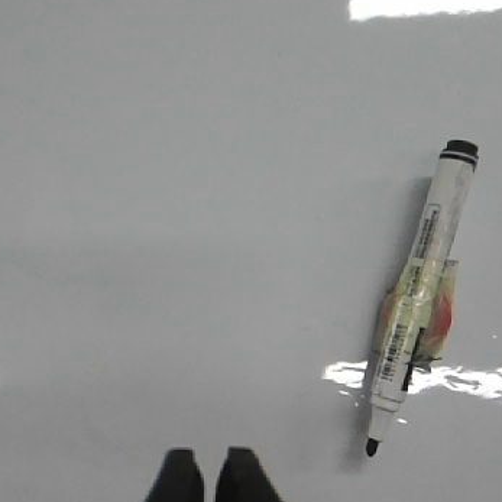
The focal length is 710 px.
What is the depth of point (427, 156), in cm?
32.4
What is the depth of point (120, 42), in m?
0.34
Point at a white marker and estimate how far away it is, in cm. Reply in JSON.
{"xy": [421, 275], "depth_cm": 29.7}
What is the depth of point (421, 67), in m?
0.33
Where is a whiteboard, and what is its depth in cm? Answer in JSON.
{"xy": [78, 229], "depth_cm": 34.0}
